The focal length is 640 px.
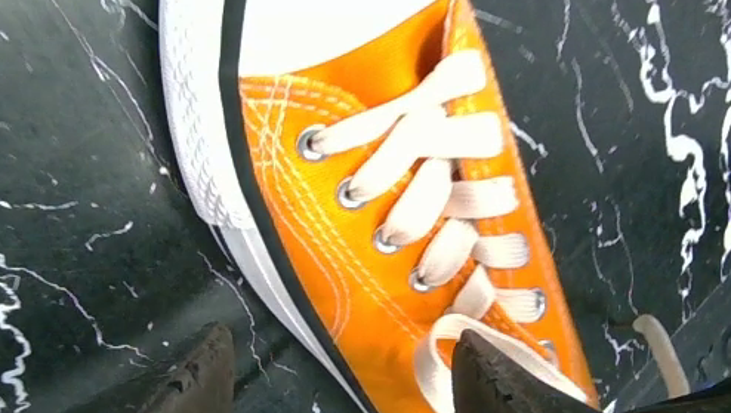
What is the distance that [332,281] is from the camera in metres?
0.170

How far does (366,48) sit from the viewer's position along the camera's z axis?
0.149 m

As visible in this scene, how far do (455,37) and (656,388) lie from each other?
28.5 centimetres

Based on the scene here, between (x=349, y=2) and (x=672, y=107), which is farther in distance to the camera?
(x=672, y=107)

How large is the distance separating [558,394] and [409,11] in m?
0.093

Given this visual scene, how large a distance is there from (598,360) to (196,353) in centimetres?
25.3

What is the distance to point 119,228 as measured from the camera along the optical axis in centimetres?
16.9

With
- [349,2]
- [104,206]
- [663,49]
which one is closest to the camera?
[349,2]

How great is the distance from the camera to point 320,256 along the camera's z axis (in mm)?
166

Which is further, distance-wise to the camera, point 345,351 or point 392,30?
point 345,351

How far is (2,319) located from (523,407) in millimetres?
131

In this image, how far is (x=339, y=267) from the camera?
16.8 centimetres

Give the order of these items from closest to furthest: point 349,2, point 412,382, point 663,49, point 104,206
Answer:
1. point 349,2
2. point 104,206
3. point 412,382
4. point 663,49

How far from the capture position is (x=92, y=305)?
169 millimetres

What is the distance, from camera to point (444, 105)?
6.39 inches

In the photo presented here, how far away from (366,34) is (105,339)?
10.7cm

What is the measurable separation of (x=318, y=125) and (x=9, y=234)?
8.0 cm

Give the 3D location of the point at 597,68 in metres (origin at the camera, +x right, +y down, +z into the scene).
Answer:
(0.093, -0.055, 0.264)

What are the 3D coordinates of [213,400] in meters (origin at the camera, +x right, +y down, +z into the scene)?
(-0.030, 0.038, 0.123)

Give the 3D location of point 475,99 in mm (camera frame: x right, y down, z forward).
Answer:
(28, -27, 165)

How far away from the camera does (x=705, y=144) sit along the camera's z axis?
0.325 meters

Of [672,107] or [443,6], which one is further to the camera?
[672,107]

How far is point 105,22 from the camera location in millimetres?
157
